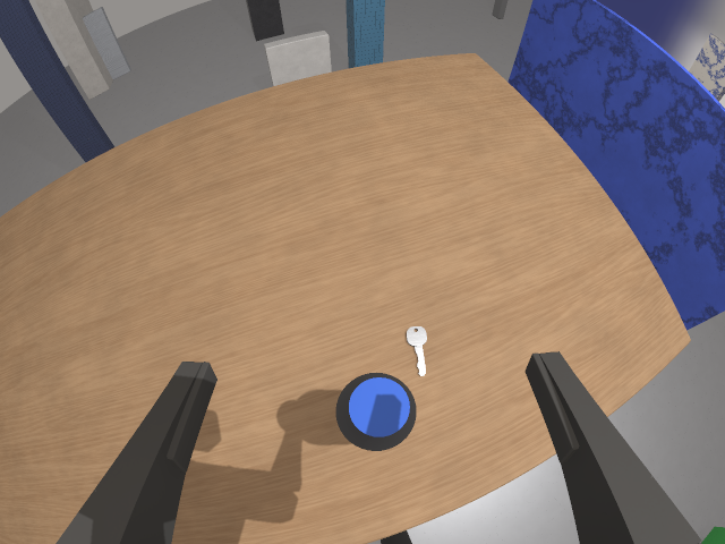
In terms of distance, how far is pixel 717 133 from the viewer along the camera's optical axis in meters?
0.273

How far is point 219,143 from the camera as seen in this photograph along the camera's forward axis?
46.8 cm

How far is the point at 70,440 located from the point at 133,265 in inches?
9.57

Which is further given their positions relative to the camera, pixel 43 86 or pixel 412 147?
pixel 43 86

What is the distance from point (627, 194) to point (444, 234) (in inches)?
16.88

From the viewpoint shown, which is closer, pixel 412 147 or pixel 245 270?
pixel 245 270

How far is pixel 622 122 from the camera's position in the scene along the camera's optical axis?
449 mm

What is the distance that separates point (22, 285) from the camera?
365mm

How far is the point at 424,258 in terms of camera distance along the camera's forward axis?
377 mm

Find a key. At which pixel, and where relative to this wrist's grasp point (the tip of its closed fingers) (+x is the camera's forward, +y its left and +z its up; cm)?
(418,343), offset (24.4, -5.3, -4.5)

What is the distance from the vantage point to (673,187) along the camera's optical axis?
0.392m

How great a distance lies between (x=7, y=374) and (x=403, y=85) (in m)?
0.801

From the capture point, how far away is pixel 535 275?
36.6 centimetres

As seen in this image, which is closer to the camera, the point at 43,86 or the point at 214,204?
the point at 214,204

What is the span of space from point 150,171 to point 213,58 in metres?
2.397

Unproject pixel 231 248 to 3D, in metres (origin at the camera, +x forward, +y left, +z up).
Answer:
(0.385, 0.155, 0.027)

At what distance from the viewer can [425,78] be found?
53.6 centimetres

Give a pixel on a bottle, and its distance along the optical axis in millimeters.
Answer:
(376, 411), 158 millimeters

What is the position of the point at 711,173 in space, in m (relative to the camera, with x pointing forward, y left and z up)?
(0.308, -0.527, 0.148)
